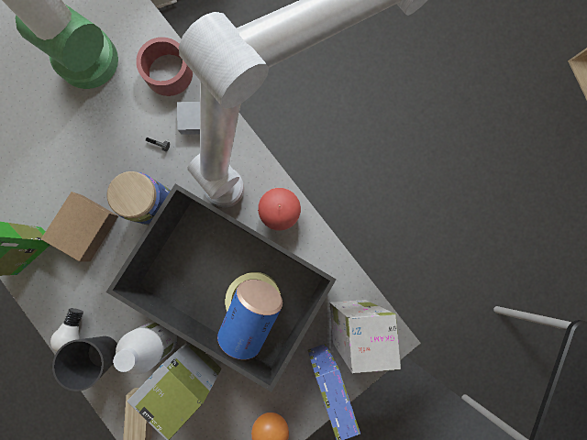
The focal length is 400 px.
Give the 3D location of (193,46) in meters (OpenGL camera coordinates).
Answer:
(-0.085, 0.148, -0.342)

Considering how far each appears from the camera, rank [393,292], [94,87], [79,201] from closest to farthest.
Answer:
1. [79,201]
2. [94,87]
3. [393,292]

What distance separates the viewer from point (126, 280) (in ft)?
2.157

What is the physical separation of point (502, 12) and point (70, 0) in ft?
5.781

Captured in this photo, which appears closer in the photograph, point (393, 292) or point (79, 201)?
point (79, 201)

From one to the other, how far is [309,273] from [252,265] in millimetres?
108

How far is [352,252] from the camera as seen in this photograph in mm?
1658

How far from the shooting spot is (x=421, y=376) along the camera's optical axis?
103.8 cm

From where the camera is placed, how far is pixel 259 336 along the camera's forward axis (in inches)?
24.05

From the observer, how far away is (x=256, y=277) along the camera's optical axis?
702 millimetres

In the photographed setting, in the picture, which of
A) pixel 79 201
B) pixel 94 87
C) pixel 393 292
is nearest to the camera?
pixel 79 201

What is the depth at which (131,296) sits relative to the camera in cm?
65.1

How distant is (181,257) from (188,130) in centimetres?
23.7

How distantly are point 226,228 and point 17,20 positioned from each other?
1.570ft

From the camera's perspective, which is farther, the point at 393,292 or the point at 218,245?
the point at 393,292

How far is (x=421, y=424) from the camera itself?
2.807 ft

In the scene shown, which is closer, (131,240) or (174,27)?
(131,240)

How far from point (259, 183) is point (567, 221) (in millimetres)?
1543

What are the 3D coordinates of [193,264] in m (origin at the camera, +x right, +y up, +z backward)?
(-0.185, -0.083, -0.748)

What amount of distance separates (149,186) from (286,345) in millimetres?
351

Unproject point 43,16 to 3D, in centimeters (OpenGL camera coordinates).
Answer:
(-37.2, 30.4, -59.7)

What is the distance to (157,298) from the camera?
0.730 m

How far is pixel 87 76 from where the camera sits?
743 mm
